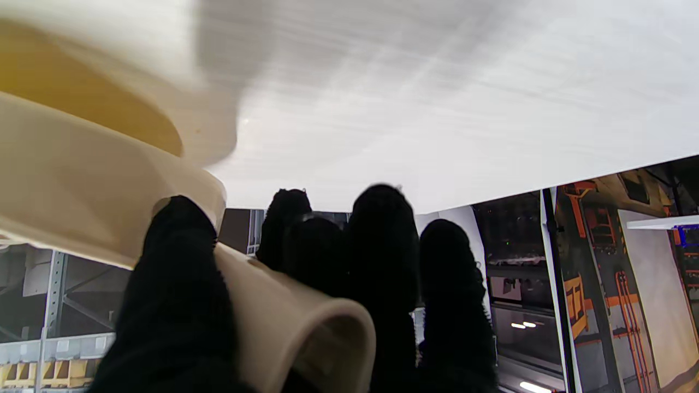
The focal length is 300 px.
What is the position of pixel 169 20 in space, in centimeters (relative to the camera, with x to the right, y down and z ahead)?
(-5.7, -6.2, 10.0)

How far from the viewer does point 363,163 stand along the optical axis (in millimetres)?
249

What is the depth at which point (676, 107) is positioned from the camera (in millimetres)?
162

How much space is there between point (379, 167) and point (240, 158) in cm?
11.5

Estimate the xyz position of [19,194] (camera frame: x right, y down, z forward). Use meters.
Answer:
(-0.101, -0.003, 0.092)

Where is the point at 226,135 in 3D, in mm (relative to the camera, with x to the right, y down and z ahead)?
(-71, -43, 190)

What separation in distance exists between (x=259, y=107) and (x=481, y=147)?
0.157 m

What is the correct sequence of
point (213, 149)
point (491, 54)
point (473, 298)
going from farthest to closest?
1. point (213, 149)
2. point (491, 54)
3. point (473, 298)

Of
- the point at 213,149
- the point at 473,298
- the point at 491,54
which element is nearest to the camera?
the point at 473,298

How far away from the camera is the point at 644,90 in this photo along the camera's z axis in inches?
5.76

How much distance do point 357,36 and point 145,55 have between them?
8.4cm

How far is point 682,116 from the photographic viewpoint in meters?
0.172

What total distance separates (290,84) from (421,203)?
32.8 cm

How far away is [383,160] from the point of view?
0.243m

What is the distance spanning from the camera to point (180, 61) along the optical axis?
12.2cm

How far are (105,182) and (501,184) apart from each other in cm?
34.1

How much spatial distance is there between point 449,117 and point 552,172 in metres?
0.178

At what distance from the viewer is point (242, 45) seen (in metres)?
0.113

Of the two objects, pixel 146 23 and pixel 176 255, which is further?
pixel 146 23

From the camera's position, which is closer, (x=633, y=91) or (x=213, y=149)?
(x=633, y=91)

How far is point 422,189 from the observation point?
1.131ft

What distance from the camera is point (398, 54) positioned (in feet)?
0.391

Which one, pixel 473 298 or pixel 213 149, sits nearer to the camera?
pixel 473 298
